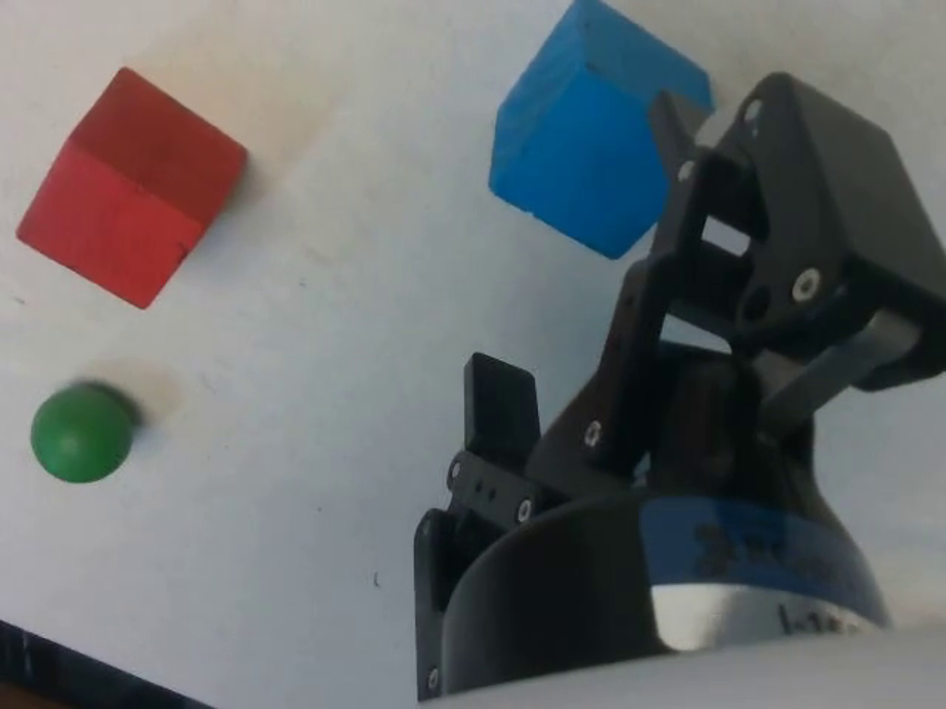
If the green ball were picked up and set down at the blue cube near column 577, row 161, it would have traveled across the image to the right.
Left/right direction to push the red cube near column 142, row 176 to the blue cube near column 577, row 161: right.
Pushing the blue cube near column 577, row 161 to the green ball moves it, in depth from the camera, farther
